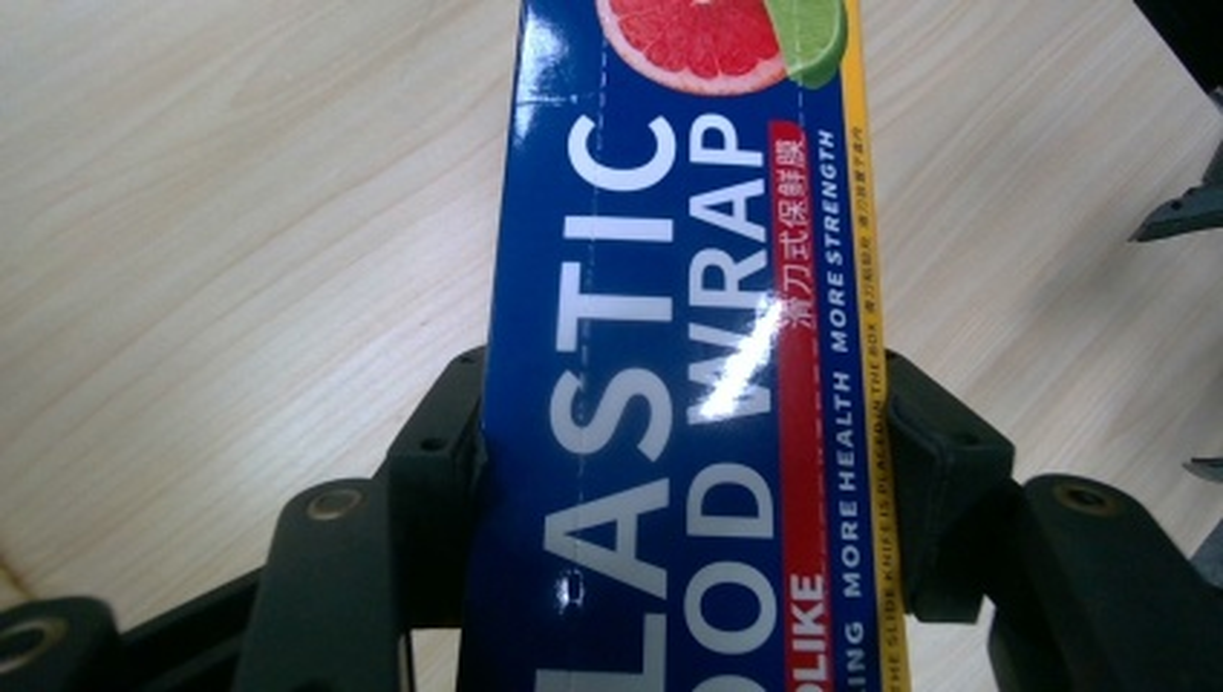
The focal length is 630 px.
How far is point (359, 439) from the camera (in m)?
0.232
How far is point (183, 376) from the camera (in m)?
0.222
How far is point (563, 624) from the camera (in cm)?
7.4
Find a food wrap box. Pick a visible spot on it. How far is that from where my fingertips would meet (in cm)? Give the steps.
Where the fingertips would meet: at (665, 387), depth ≈ 11.4 cm
Food wrap box: at (685, 557), depth ≈ 7.6 cm
Ahead = object depth - fingertip depth = 7.6 - 11.4 = -3.8 cm
Right of the fingertips ≈ -0.1 cm
Down from the fingertips ≈ 1.8 cm
Distance = sqrt(ahead^2 + right^2 + down^2) = sqrt((-3.8)^2 + (-0.1)^2 + 1.8^2) = 4.2 cm
